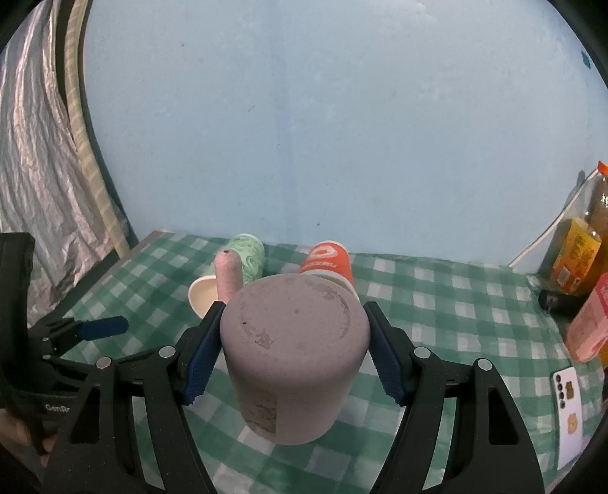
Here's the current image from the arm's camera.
Tell me if the point at <458, 152> is farther away than the pink mug near <293, 357>.
yes

what is distance between the pink mug near <293, 357> and the point at <206, 108>
(in mm)
394 mm

Which is the more distant of the point at <343, 330> and the point at <225, 227>?
the point at <225, 227>

Depth of the long handle near <228, 277> from the viewer (mm)?
149 mm

Which is closer to the camera if you compare the point at <448, 408> and the green checked tablecloth near <456, 315>?
the point at <448, 408>

need distance the green checked tablecloth near <456, 315> to the long handle near <228, 277>
(in mm)
303 mm

What's the depth to the point at <189, 419> (mm)?
178 mm

How far into the scene is the point at <206, 108>, counting from the camera (mm)?
324 mm

